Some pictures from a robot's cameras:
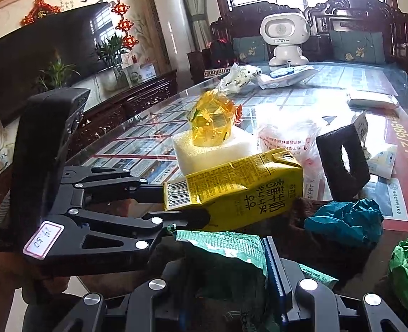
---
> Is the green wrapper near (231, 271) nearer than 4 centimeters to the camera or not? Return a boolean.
False
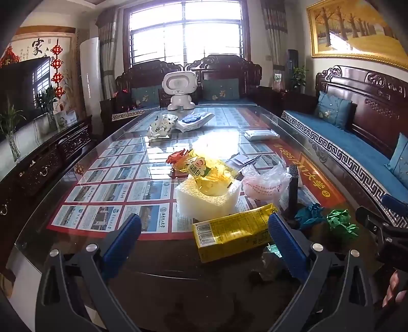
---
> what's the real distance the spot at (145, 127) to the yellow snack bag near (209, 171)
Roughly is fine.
About 65 centimeters.
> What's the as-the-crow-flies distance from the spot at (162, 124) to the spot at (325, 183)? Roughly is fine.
About 61 centimeters.
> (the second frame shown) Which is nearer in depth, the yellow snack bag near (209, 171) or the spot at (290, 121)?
The yellow snack bag near (209, 171).
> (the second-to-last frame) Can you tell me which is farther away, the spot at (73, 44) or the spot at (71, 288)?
The spot at (73, 44).
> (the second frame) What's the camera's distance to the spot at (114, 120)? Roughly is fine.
About 170 centimeters.
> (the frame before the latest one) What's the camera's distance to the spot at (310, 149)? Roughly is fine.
About 18 centimeters.
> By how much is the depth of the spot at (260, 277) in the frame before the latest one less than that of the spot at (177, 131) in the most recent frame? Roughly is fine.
58 centimeters.
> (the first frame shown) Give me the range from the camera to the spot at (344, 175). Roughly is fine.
About 17 centimeters.
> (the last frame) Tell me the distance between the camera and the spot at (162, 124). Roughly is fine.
About 60 centimeters.
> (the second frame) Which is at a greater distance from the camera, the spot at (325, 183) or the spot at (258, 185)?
The spot at (325, 183).
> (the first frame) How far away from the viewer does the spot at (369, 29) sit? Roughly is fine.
About 130 centimeters.
